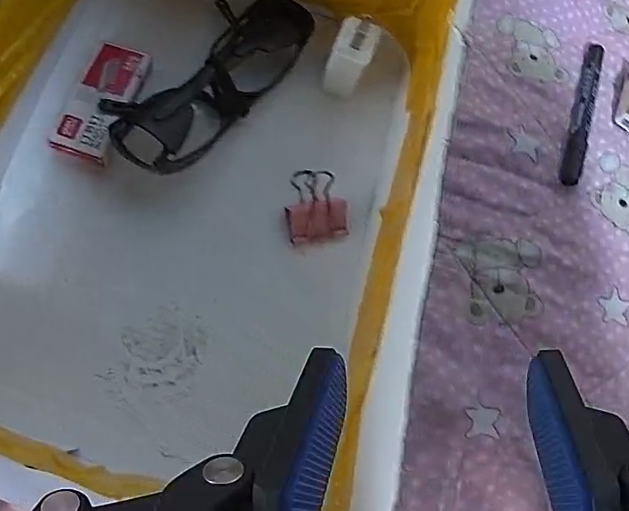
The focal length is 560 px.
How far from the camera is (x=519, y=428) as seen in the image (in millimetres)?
307

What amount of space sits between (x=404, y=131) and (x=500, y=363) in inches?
5.81

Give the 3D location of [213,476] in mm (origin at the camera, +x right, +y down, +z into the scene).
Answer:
(-17, 35, 83)

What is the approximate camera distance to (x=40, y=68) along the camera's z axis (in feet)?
0.960

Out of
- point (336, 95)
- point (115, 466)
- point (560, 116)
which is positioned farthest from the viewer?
point (560, 116)

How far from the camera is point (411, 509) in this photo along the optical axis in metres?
0.284

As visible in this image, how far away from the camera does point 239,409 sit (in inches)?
11.22

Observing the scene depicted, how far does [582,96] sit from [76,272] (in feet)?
1.178

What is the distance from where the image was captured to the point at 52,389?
26.9 centimetres

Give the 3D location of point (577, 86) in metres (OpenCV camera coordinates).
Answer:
(0.198, -0.130, 0.378)

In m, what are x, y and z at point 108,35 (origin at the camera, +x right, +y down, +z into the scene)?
(-0.135, -0.132, 0.317)

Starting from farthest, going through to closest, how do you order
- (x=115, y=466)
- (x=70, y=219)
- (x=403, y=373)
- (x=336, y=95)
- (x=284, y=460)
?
(x=336, y=95), (x=70, y=219), (x=115, y=466), (x=403, y=373), (x=284, y=460)

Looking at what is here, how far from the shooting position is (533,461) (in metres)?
0.302

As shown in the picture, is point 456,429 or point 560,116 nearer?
point 456,429

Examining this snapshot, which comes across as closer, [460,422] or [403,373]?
[403,373]

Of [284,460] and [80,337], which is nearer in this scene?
[284,460]

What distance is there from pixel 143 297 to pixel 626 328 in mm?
307

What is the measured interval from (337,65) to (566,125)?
0.590 ft

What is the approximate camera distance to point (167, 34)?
0.325 metres

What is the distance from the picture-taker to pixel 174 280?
0.295 m

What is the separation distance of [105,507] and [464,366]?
259mm

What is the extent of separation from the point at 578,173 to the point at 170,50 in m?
0.282

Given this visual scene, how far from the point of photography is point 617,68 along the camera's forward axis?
391 millimetres
